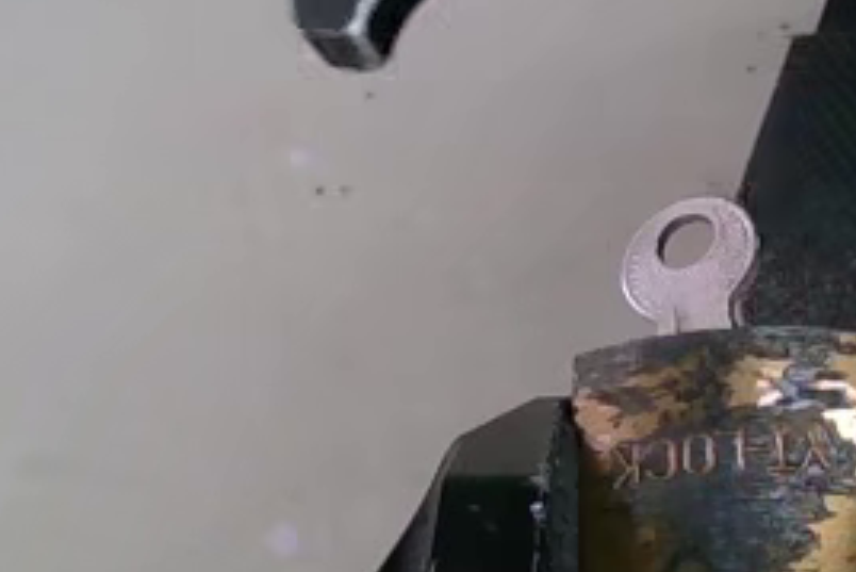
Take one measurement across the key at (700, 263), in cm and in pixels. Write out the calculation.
Real size ≈ 1.1 cm
Endpoints: (624, 263), (752, 263)
Size in the image = 752 − 624 = 128 px
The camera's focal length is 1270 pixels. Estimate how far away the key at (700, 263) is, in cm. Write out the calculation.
Distance = focal length × real size ÷ size in the image = 1270 × 1.1 ÷ 128 = 10.9 cm
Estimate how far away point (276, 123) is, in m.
0.269
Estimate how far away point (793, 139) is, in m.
0.125
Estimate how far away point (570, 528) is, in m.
0.086
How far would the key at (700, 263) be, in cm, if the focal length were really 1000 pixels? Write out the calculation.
Distance = focal length × real size ÷ size in the image = 1000 × 1.1 ÷ 128 = 8.6 cm
